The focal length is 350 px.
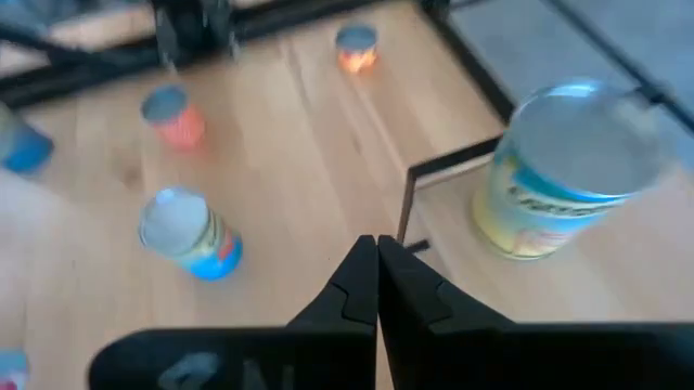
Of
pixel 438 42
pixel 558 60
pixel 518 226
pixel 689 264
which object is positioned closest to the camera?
pixel 518 226

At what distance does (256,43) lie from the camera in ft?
1.902

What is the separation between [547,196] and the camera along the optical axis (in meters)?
0.162

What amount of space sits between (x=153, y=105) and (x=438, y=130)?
0.376 meters

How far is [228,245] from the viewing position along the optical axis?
0.376 meters

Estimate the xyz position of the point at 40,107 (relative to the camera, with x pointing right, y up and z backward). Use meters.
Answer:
(-0.485, 0.135, -0.554)

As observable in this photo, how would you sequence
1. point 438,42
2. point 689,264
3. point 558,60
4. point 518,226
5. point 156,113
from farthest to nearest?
point 558,60 → point 438,42 → point 156,113 → point 689,264 → point 518,226

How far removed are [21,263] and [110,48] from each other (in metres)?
0.347

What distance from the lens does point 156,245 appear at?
31.9cm

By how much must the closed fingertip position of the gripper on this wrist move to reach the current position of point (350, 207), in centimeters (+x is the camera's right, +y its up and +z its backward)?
(-0.4, 0.1, -31.6)

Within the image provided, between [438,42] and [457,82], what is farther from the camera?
[438,42]

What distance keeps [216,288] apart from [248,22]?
435 millimetres

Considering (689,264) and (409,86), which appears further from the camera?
(409,86)

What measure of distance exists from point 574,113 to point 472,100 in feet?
1.096

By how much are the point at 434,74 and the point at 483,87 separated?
72mm

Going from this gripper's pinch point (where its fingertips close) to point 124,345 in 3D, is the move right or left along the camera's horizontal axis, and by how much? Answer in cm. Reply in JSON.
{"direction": "left", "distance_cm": 3.2}

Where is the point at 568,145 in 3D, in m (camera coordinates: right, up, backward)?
(0.104, 0.022, -0.162)

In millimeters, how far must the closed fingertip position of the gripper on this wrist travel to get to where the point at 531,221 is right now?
115

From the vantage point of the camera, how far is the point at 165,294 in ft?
1.295

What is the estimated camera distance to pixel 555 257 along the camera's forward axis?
0.233 meters

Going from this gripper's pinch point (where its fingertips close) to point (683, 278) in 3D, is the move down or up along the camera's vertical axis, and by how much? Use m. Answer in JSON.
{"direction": "down", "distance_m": 0.036}

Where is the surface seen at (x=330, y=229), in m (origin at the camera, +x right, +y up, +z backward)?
(-0.018, -0.043, -0.415)

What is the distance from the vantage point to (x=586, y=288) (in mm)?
222

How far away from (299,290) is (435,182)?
8.01 inches

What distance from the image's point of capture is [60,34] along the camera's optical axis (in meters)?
0.621

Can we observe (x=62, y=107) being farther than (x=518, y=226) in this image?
Yes

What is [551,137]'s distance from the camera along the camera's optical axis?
165 mm
